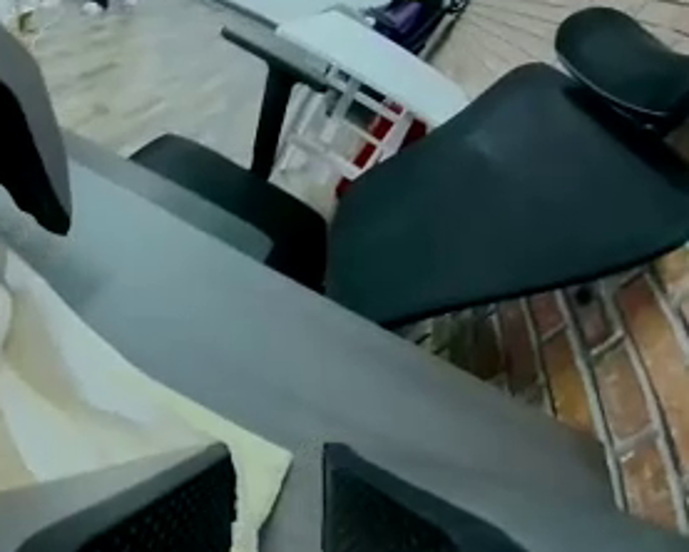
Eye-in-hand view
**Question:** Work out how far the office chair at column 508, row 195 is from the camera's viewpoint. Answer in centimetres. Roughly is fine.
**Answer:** It's 46 cm away.

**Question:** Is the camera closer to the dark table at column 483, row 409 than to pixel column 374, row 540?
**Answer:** No

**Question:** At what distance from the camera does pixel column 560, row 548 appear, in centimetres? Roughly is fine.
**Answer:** The camera is 24 cm from pixel column 560, row 548.

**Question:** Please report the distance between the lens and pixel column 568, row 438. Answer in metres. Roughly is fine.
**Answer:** Pixel column 568, row 438 sits about 0.32 m away.

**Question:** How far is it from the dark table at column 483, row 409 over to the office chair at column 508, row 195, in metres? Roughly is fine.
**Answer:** Just about 0.29 m.

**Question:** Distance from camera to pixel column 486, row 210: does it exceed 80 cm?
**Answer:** No

